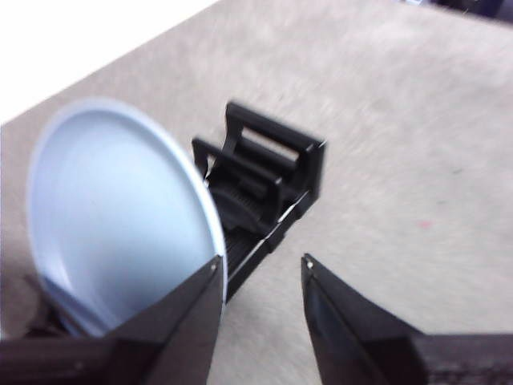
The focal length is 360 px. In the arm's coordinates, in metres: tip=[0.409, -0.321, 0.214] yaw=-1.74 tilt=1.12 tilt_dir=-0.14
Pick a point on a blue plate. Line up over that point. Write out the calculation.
Blue plate: pixel (120, 212)
Where the gripper would land: below the image
Gap right in the image ~ -0.114 m
Gap up in the image ~ 0.108 m
Image right, in the arm's axes = (cos(yaw), sin(yaw)) = (cos(-1.74), sin(-1.74)) = (-0.168, -0.986)
Image up, in the arm's axes = (-sin(yaw), cos(yaw)) = (0.986, -0.168)
Move = gap right * image right + gap up * image up = -0.114 * (-0.168, -0.986) + 0.108 * (0.986, -0.168) = (0.126, 0.094) m
Goal = tip + move = (0.409, -0.321) + (0.126, 0.094) = (0.535, -0.227) m
Distance to move = sqrt(0.126**2 + 0.094**2) = 0.157 m
Already lined up (within 0.02 m)? 0.157 >= 0.02, so no
